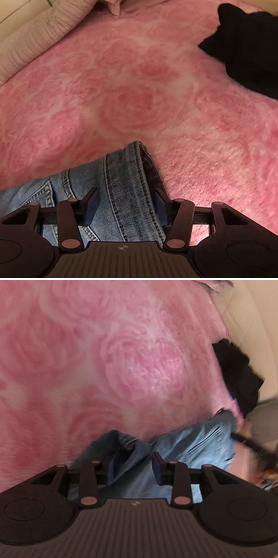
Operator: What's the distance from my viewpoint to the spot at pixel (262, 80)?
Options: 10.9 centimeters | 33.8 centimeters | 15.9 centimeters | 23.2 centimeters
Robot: 23.2 centimeters
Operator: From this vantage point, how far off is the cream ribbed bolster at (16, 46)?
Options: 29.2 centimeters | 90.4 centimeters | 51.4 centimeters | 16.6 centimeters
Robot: 51.4 centimeters
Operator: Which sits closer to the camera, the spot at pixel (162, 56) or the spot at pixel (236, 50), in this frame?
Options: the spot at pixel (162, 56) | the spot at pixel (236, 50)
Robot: the spot at pixel (236, 50)
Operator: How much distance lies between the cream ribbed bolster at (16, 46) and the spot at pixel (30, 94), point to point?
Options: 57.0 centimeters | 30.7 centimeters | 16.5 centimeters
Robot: 30.7 centimeters
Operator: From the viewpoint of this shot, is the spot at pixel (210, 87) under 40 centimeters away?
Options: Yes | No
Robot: Yes
